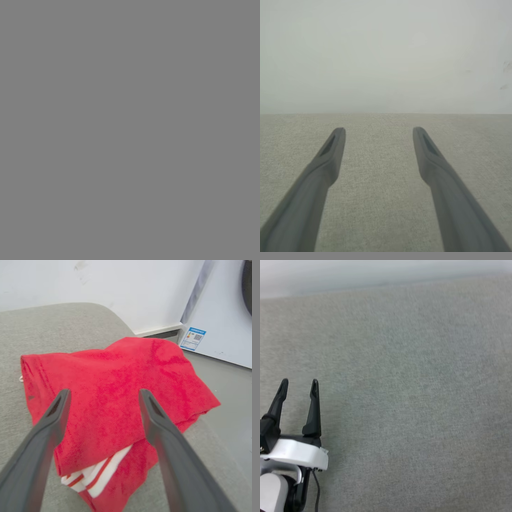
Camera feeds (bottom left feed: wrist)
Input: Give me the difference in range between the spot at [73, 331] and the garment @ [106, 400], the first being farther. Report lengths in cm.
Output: 11.3 cm
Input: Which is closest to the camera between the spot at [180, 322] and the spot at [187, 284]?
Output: the spot at [187, 284]
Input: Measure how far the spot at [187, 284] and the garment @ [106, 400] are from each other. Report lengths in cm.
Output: 72.4 cm
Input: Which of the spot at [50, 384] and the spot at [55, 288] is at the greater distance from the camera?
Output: the spot at [55, 288]
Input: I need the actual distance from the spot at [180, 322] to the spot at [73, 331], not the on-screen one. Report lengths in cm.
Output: 68.9 cm
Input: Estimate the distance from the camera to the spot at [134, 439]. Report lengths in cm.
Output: 17.1 cm
